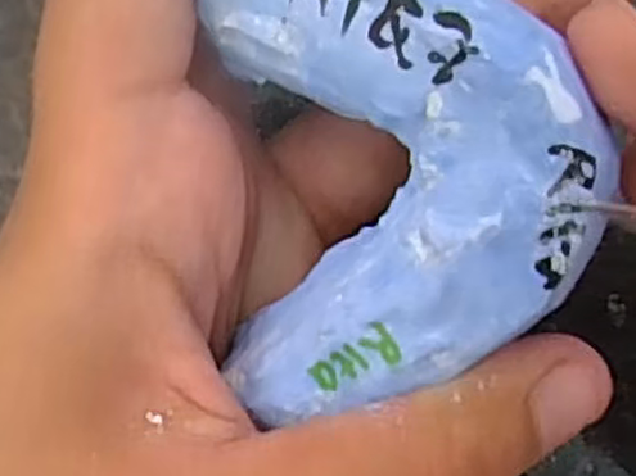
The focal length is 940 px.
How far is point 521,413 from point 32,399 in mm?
56

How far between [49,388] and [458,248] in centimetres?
4.9

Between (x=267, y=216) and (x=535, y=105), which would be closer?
(x=535, y=105)

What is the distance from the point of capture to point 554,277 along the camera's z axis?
0.107 metres

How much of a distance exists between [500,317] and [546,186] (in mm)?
16

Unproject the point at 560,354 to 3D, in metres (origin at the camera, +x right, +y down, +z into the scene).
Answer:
(0.030, 0.014, 0.115)

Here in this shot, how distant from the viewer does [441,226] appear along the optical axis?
0.352 feet

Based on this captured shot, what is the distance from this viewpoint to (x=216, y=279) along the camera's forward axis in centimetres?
12.3

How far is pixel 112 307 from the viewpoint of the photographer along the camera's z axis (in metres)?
0.108

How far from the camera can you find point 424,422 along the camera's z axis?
10.7cm

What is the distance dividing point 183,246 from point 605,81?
5.3 centimetres

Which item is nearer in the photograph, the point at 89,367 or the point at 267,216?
the point at 89,367

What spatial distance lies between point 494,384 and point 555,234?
0.063 feet

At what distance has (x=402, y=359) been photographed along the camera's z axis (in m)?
0.110

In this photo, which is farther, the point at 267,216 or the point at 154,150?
the point at 267,216

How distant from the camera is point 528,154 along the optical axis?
0.105m

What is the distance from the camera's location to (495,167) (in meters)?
0.106

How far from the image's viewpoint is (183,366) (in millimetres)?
115

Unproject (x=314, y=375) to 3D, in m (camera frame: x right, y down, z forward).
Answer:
(0.000, 0.017, 0.118)

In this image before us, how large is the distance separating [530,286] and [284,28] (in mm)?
43

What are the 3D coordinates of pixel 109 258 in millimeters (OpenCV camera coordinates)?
(-24, 2, 108)
